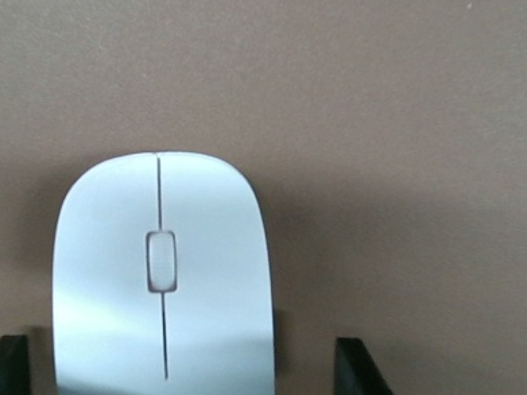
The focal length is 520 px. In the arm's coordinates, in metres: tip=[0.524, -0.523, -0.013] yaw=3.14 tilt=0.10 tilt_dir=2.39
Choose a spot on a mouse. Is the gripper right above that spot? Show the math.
Mouse: pixel (165, 329)
Where the gripper would land: (183, 350)
Error right in the image ≈ -0.004 m
Error up in the image ≈ 0.019 m
Image right, in the arm's axes = (cos(yaw), sin(yaw)) = (cos(3.14), sin(3.14)) = (-1.000, 0.002)
Image up, in the arm's axes = (-sin(yaw), cos(yaw)) = (-0.002, -1.000)
Move = error right · image right + error up · image up = -0.004 · (-1.000, 0.002) + 0.019 · (-0.002, -1.000) = (0.004, -0.019) m
Goal = tip + move = (0.524, -0.523) + (0.004, -0.019) = (0.528, -0.542) m
Distance to move = √(0.004² + (-0.019)²) = 0.019 m
Lined up (within 0.02 m)? 0.019 < 0.02, so yes
